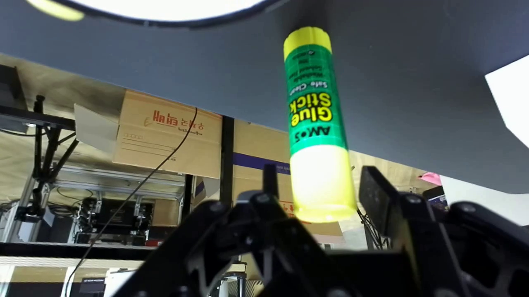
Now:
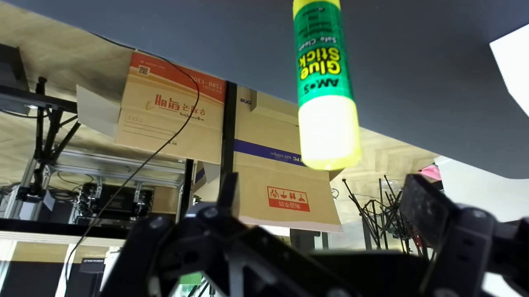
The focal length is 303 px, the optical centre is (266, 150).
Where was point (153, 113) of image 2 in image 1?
[151, 129]
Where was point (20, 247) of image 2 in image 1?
[18, 270]
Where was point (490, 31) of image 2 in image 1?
[485, 65]
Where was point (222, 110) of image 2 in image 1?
[220, 124]
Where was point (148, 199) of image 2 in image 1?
[149, 213]
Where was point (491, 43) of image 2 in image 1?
[486, 76]
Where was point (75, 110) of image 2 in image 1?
[73, 128]
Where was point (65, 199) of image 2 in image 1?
[64, 214]
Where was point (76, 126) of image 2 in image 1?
[75, 143]
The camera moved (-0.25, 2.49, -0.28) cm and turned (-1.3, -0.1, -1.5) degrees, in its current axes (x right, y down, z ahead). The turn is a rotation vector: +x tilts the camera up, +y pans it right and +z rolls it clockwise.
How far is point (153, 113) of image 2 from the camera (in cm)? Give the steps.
Same point in image 1: (151, 129)
Lens distortion: small
Without the rotation = (151, 129) rotated by (1.3, 0.1, 1.5) degrees = (152, 119)
Disparity in y = 119 − 113 = 6 px, too small to triangulate
Depth by eye ≈ 119.8 cm
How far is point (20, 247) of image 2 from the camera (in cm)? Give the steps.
Same point in image 1: (18, 270)
Lens distortion: small
Without the rotation = (18, 270) rotated by (1.3, 0.1, 1.5) degrees = (18, 256)
Disparity in y = 256 − 247 = 9 px, too small to triangulate
Depth by eye ≈ 101.7 cm
